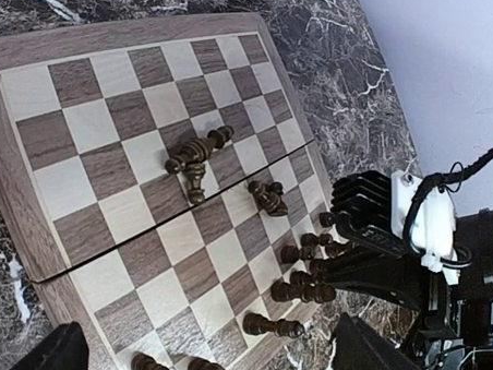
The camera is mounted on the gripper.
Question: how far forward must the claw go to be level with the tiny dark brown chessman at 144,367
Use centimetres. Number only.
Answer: 6.0

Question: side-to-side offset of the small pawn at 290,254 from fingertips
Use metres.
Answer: right 0.070

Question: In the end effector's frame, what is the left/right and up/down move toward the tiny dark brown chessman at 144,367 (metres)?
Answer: left 0.037 / down 0.111

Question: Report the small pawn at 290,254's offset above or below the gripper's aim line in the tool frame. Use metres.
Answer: down 0.116

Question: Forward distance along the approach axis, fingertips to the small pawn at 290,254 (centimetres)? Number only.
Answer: 17.1

